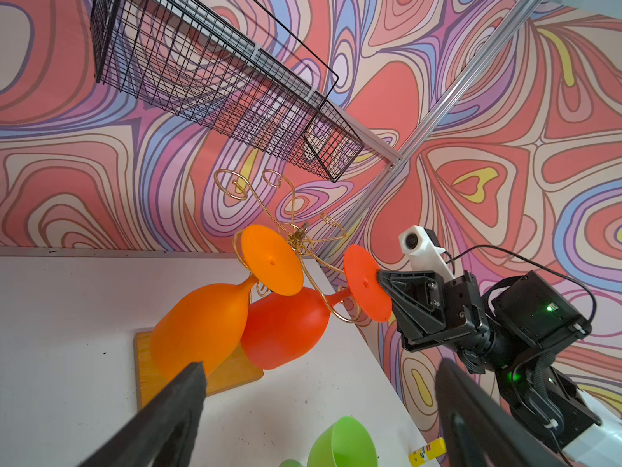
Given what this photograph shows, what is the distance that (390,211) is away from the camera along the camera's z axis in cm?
87.9

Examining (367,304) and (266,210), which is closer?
(367,304)

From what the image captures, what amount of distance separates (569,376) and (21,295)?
3.405 ft

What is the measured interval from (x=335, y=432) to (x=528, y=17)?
3.267ft

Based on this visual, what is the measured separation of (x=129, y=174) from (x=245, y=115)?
0.242 m

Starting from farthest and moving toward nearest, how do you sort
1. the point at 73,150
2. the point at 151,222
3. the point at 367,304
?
the point at 151,222
the point at 73,150
the point at 367,304

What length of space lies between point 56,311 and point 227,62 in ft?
1.542

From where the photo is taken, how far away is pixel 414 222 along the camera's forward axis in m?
0.817

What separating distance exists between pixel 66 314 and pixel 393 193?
33.26 inches

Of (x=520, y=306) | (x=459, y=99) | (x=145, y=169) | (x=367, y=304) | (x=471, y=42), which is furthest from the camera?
(x=459, y=99)

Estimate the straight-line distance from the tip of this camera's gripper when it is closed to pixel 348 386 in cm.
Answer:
65.5

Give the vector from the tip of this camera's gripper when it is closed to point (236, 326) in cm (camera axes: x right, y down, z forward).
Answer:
(-7.8, 4.0, 17.9)

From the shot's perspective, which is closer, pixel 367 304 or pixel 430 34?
pixel 367 304

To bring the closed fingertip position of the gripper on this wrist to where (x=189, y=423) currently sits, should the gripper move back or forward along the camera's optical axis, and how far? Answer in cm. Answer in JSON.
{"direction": "back", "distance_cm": 1.7}

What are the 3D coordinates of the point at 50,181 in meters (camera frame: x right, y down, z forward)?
(-0.425, -0.079, 0.430)

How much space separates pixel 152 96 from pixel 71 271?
0.323 metres

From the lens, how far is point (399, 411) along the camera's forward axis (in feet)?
2.306

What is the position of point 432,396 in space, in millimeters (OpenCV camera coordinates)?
(345, 433, 741)

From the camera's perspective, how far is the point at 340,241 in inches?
39.60

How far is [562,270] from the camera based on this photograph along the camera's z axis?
57.7cm

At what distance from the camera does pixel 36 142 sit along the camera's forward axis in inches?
15.36

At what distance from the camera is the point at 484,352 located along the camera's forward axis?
0.299 m

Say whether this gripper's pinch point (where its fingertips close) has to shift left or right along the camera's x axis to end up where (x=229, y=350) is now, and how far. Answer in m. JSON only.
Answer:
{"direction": "left", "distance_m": 0.086}

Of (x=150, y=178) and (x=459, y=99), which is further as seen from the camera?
(x=459, y=99)

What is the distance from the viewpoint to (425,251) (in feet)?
1.128

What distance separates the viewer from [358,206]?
93.8cm

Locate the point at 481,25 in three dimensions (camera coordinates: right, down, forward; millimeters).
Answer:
(441, -503, 658)
